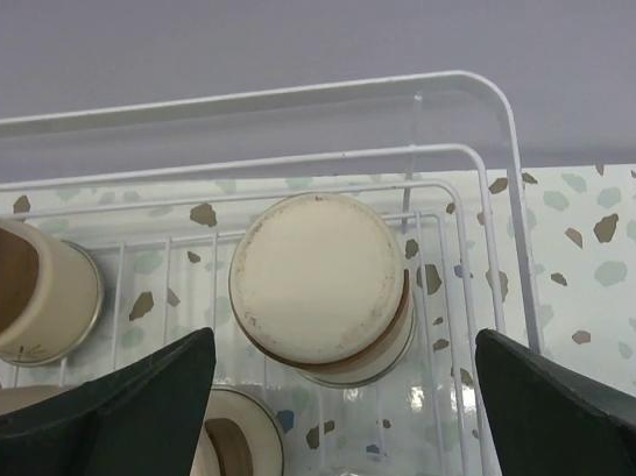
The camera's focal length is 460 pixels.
* **fingertip-to-tan cup distance:** 2 centimeters
